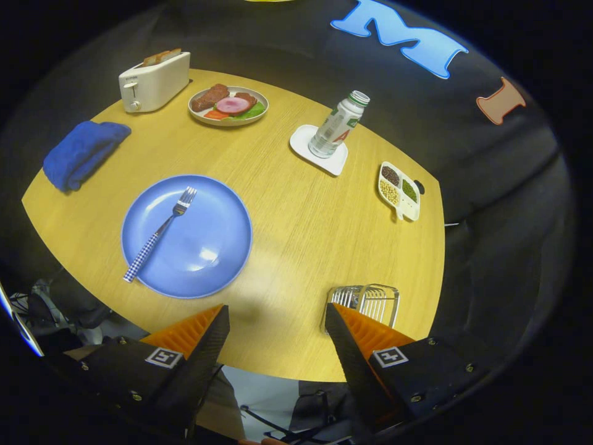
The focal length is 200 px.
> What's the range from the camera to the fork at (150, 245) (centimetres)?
23.4 cm.
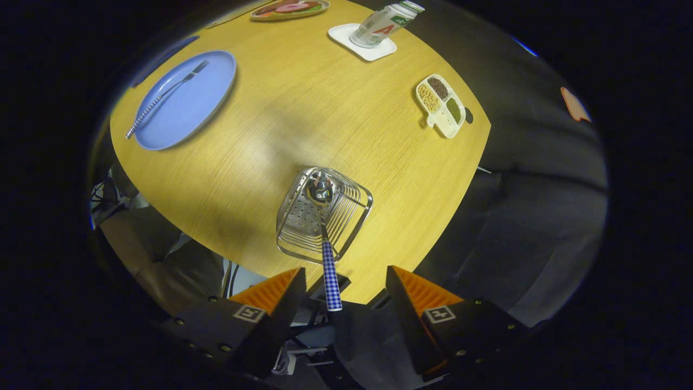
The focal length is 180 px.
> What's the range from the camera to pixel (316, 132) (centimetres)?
24.2 cm.
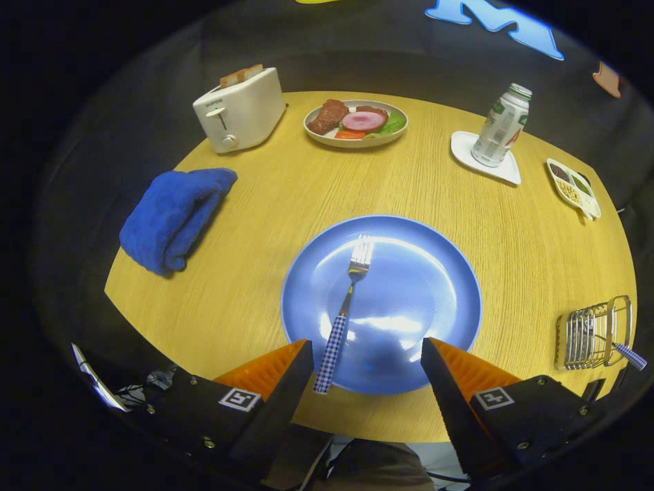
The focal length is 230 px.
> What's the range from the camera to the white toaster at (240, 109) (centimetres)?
31.0 cm.
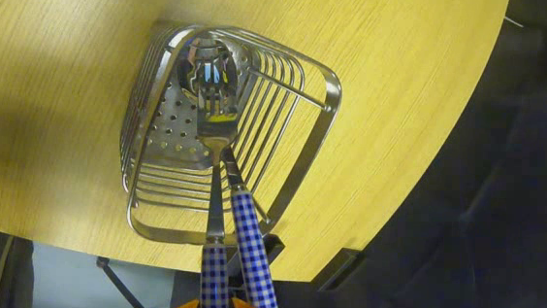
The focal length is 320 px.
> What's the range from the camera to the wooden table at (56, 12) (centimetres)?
14.7 cm.
